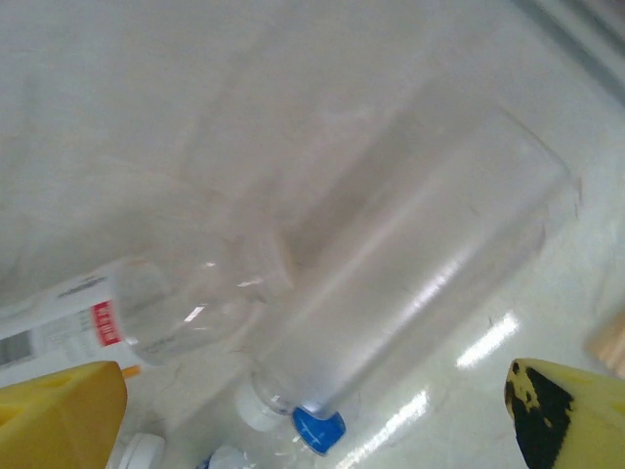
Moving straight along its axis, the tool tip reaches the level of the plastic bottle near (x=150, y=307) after 11 centimetres.
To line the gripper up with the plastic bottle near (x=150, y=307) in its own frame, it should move 9 centimetres to the left and 6 centimetres down.
